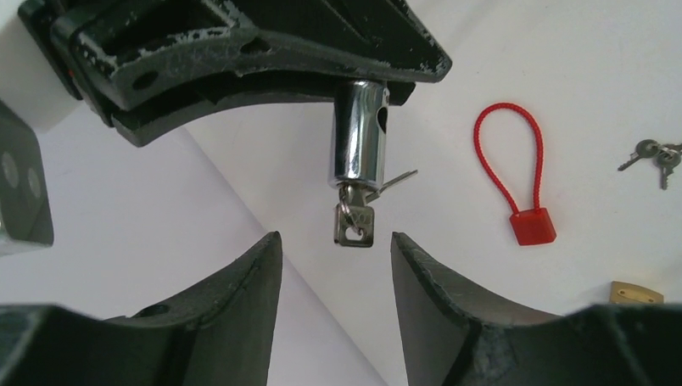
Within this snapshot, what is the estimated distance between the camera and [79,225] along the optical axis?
21.46 inches

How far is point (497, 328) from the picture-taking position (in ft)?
0.16

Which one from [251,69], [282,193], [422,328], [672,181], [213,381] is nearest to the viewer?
[213,381]

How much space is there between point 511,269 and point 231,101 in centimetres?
36.4

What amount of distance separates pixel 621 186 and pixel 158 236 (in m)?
0.61

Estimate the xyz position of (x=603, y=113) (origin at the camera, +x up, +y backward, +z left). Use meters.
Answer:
(0.064, -0.292, -0.211)

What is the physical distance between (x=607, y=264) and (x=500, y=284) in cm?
10.9

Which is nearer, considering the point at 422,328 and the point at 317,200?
the point at 422,328

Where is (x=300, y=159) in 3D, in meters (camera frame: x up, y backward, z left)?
(0.050, -0.537, 0.059)

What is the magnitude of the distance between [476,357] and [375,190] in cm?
9.0

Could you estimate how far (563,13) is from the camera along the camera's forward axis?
11.10 inches

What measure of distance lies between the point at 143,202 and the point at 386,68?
0.59m

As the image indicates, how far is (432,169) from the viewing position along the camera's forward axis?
409mm

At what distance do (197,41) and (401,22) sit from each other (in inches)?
3.14

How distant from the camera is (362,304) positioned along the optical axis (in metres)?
0.59

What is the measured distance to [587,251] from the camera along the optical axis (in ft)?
1.12

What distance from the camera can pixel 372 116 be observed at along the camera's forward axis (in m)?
0.14

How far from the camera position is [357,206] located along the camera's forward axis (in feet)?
0.45

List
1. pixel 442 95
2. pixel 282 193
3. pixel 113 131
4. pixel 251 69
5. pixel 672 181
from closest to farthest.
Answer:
pixel 251 69 < pixel 672 181 < pixel 442 95 < pixel 282 193 < pixel 113 131

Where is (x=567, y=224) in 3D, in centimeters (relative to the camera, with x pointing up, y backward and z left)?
(-3.0, -34.4, -21.4)

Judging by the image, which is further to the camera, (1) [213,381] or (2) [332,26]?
(2) [332,26]

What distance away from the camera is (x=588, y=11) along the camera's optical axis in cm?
27.3

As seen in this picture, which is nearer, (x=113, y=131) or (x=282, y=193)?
(x=282, y=193)
